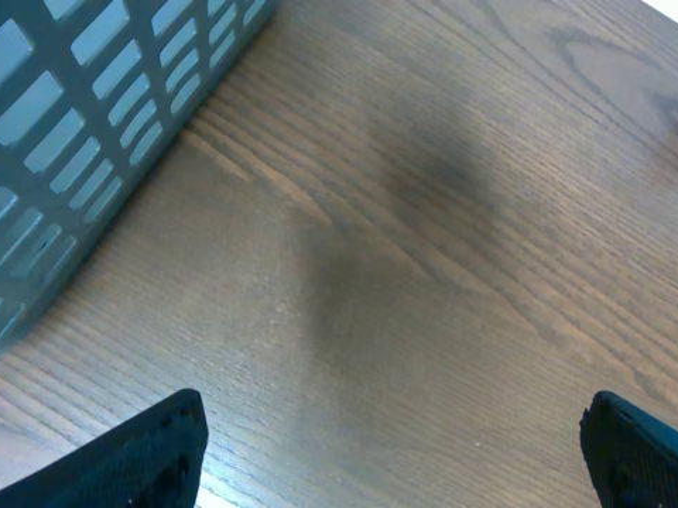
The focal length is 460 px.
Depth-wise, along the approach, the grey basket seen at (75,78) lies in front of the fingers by 9.6 centimeters.
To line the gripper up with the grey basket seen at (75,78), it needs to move 10.8 centimeters to the left.
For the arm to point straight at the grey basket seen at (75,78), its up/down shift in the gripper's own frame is 5.8 centimeters up.
